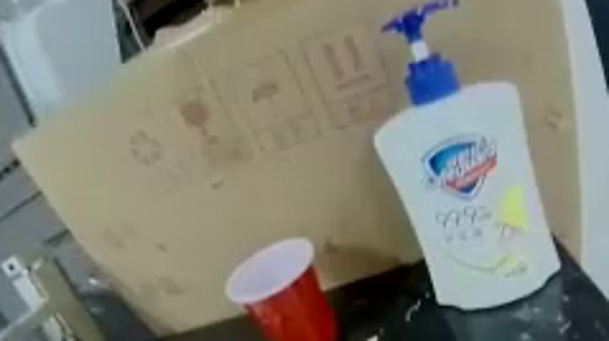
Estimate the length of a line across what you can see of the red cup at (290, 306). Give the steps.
Real size: about 5.4 cm
Edge pixels: (253, 320), (325, 295)
Size in the image = sqrt((325 - 253)^2 + (320 - 295)^2) = 76 px
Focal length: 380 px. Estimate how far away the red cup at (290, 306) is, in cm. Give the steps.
Depth = focal length * real size / size in the image = 380 * 5.4 / 76 = 27.0 cm
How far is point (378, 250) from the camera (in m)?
0.337
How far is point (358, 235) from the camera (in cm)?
32.9
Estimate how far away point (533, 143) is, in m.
0.292
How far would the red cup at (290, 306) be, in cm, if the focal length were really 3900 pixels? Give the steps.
Depth = focal length * real size / size in the image = 3900 * 5.4 / 76 = 277.1 cm
